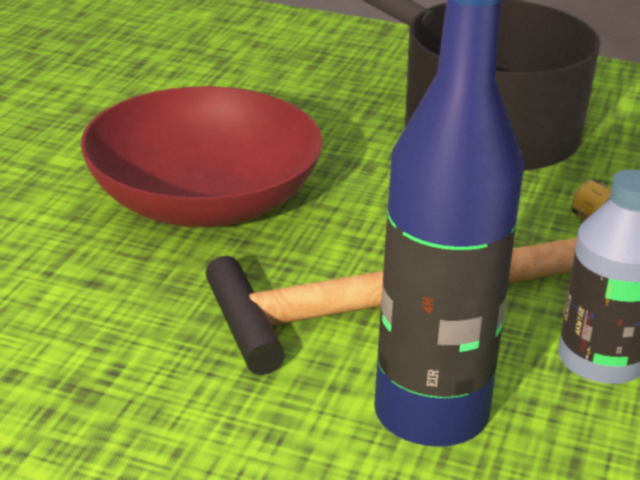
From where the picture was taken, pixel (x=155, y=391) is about 80.1cm away.
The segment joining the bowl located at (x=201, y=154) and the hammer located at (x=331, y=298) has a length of 25.4cm.
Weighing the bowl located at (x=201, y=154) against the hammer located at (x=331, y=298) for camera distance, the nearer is the hammer.
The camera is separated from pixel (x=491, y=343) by 73.5cm.
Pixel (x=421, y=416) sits 75.2cm from the camera.
